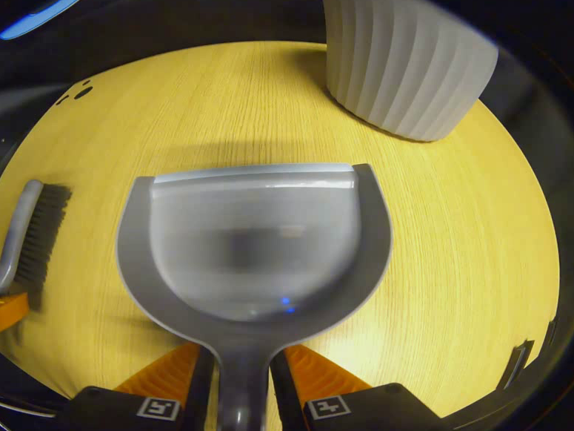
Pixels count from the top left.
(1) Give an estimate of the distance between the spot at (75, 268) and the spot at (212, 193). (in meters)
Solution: 0.201 m.
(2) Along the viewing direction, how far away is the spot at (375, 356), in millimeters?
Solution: 167 mm.
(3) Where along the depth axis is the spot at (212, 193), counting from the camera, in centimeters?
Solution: 19.2 cm.
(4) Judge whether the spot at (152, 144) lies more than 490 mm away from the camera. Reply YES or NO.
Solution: NO.
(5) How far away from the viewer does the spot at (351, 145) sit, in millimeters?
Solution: 266 mm.
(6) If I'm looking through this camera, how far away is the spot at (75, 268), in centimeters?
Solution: 18.8 cm.
